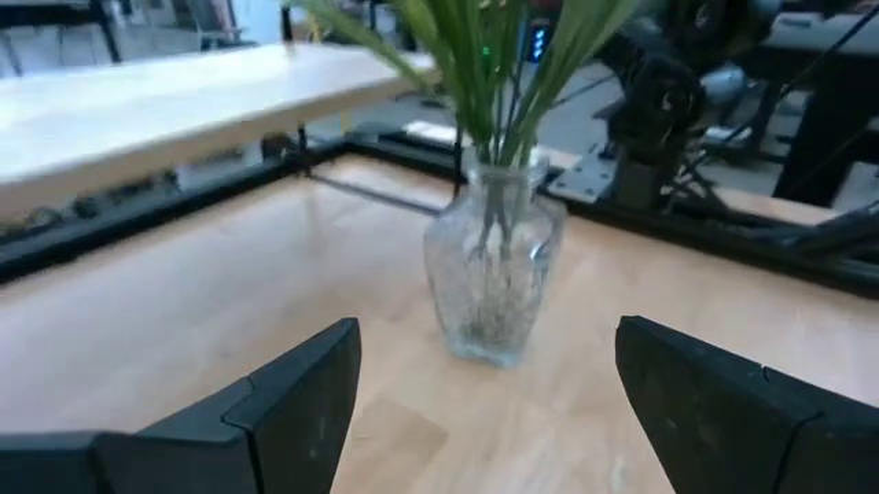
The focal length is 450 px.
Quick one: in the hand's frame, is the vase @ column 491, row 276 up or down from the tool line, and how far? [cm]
3.5 centimeters down
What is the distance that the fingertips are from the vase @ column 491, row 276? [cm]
~12.1 centimeters
